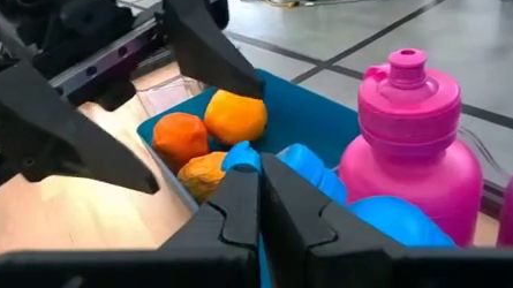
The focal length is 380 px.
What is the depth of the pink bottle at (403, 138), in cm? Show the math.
True size ≈ 6.4 cm
Endpoints: (360, 127), (474, 156)
Size in the image = √((474 − 360)² + (156 − 127)²) = 118 px
Distance from the camera = focal length × true size / size in the image = 380 × 6.4 / 118 = 20.6 cm
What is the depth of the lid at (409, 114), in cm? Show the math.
True size ≈ 5.1 cm
Endpoints: (409, 48), (409, 153)
Size in the image = 153 − 48 = 105 px
Distance from the camera = focal length × true size / size in the image = 380 × 5.1 / 105 = 18.5 cm
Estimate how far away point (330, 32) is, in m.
2.781
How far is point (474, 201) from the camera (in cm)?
19.1
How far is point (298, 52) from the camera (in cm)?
264.1
